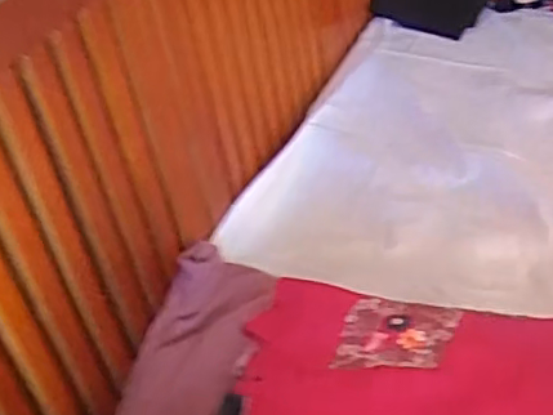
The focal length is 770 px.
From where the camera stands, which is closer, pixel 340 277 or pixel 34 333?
pixel 34 333

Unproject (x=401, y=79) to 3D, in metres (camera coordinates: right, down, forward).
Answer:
(0.215, -0.221, 1.299)

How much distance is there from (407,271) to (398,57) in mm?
535

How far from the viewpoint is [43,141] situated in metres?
0.687

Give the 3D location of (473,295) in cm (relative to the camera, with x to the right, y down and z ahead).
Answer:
(24.2, 10.7, 93.8)

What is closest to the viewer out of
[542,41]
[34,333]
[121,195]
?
[34,333]

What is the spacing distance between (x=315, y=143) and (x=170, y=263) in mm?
359

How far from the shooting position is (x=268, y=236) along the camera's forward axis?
0.998 metres

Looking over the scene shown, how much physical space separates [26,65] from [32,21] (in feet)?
0.122

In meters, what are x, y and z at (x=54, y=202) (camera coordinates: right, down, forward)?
(-0.204, -0.005, 0.712)

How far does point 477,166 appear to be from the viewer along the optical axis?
3.691 ft

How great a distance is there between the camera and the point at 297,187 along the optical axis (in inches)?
42.48

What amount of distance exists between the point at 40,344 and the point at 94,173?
0.555 ft

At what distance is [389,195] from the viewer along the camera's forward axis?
3.513 ft

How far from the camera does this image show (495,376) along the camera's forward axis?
0.632m

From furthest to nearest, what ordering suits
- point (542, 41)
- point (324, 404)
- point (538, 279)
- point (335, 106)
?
point (542, 41), point (335, 106), point (538, 279), point (324, 404)

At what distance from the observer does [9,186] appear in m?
0.655

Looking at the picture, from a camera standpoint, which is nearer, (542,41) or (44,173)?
(44,173)

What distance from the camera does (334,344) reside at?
698 mm

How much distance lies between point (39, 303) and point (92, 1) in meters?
0.283

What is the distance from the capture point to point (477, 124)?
120.0 centimetres

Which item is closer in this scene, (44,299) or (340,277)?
(44,299)

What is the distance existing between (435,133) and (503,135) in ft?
0.347
